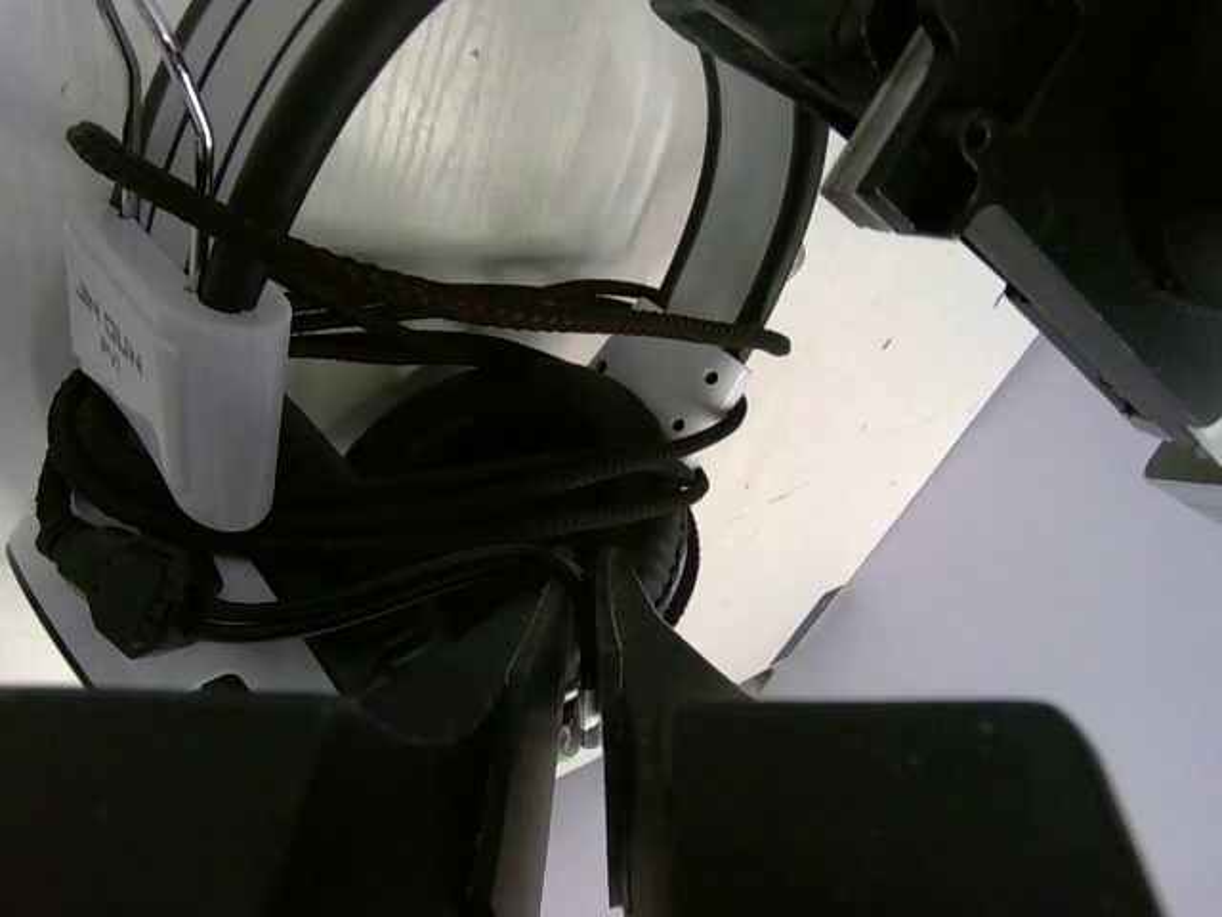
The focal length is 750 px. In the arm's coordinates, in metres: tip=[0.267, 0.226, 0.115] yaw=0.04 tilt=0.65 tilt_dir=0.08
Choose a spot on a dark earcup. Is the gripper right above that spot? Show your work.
Dark earcup: pixel (541, 405)
Where the gripper would land: (542, 510)
Error right in the picture ~ 0.027 m
Error up in the picture ~ -0.020 m (measured parallel to the ground, though from here the point appears above the landing spot)
Picture right, in the arm's axes = (cos(yaw), sin(yaw)) = (cos(0.04), sin(0.04)) = (0.999, 0.040)
Picture up, in the arm's axes = (-sin(yaw), cos(yaw)) = (-0.040, 0.999)
Move = error right * picture right + error up * picture up = 0.027 * (0.999, 0.040) + (-0.020) * (-0.040, 0.999) = (0.028, -0.019) m
Target = tip + move = (0.267, 0.226) + (0.028, -0.019) = (0.295, 0.207) m
Distance to move = sqrt(0.028**2 + (-0.019)**2) = 0.034 m
Lined up (within 0.02 m)? 0.034 >= 0.02, so no
